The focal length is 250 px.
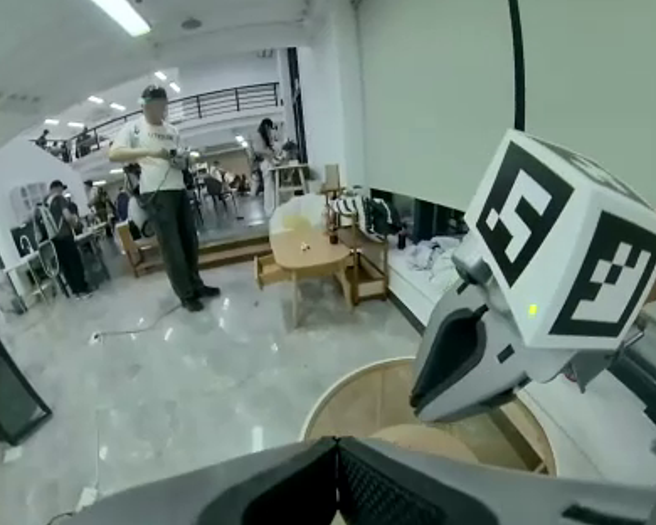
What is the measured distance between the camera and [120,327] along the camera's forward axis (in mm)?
1954

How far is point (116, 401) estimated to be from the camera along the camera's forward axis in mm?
1130

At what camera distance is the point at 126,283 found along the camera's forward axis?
3.027m

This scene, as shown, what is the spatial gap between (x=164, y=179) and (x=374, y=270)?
72.53 inches

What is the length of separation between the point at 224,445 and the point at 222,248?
282.5 cm

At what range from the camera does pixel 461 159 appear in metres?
1.260

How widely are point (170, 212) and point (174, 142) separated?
21.54 inches

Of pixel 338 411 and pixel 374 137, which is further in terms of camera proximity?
pixel 374 137

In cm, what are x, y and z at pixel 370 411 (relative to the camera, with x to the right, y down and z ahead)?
(14.7, 49.8, 75.4)

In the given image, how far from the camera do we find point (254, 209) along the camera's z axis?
4.703 m

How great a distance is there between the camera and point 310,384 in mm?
1235

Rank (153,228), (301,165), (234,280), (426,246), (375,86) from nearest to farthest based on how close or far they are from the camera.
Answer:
1. (426,246)
2. (153,228)
3. (375,86)
4. (234,280)
5. (301,165)

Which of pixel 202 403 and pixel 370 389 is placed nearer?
pixel 370 389

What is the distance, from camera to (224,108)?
5350mm

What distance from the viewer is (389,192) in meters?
2.388

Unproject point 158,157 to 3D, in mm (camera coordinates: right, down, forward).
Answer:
(-1192, -795, 1632)

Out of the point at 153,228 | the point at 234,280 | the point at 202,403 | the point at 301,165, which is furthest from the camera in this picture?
the point at 301,165

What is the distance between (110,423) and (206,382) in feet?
2.042

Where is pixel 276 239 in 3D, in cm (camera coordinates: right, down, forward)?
(-42.6, -19.5, 213.0)

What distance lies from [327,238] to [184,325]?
1374 mm

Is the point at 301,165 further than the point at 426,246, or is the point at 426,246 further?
the point at 301,165

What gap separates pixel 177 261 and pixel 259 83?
16.931ft

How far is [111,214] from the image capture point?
4.056 metres
